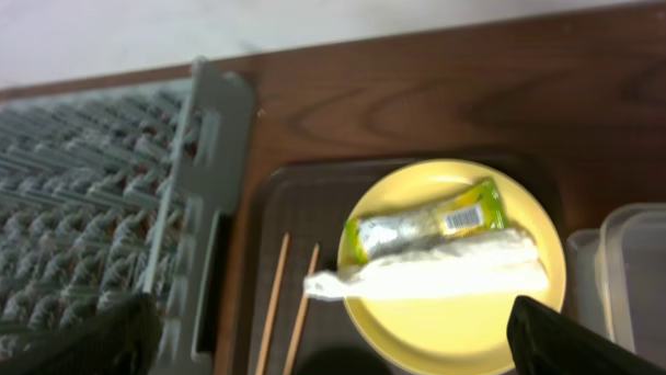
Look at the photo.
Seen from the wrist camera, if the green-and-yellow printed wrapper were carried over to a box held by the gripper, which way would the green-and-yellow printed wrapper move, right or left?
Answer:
left
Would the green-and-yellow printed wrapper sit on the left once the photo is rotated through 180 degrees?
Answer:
yes
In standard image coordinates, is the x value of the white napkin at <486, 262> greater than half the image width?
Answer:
yes
